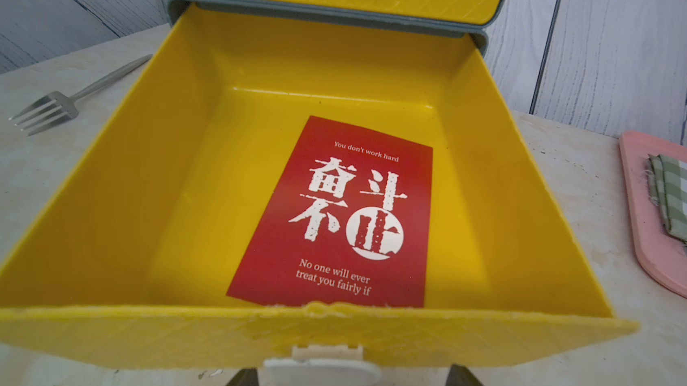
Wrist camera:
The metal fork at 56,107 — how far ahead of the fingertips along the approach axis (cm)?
In the gripper's forward direction, the gap from the tips to the metal fork at 56,107 measures 25.8 cm.
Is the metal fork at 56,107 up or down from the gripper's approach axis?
To aim directly at the metal fork at 56,107, the end effector must shift, in its own frame, up.
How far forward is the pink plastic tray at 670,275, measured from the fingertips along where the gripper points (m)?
To be level with the pink plastic tray at 670,275, the gripper must still advance 0.143 m.
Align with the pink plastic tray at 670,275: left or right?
With the gripper as reference, the pink plastic tray at 670,275 sits to the right.
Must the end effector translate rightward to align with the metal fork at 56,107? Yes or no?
No
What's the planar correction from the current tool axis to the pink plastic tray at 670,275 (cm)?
In gripper coordinates, pointing the fingers straight at the pink plastic tray at 670,275 calls for a shift of 28.9 cm right and 6.8 cm down.
